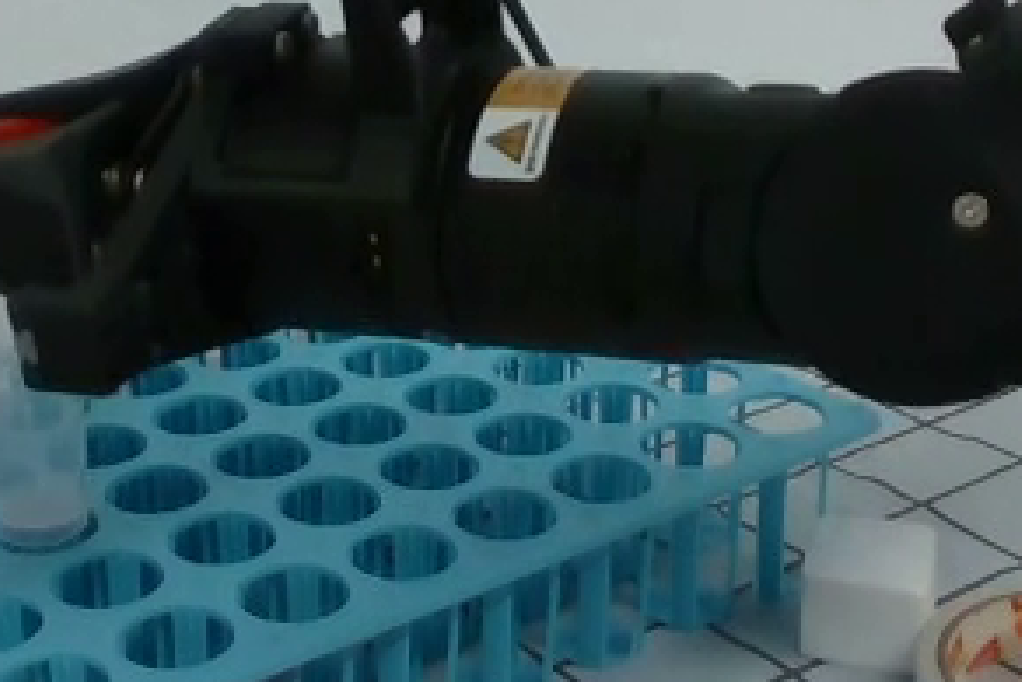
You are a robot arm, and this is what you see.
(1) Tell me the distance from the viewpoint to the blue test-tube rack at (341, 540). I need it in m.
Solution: 0.538
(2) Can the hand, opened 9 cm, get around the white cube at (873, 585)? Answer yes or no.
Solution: yes
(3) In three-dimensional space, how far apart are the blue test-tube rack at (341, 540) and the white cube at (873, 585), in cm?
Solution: 15.2
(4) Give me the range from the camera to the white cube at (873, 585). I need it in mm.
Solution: 584
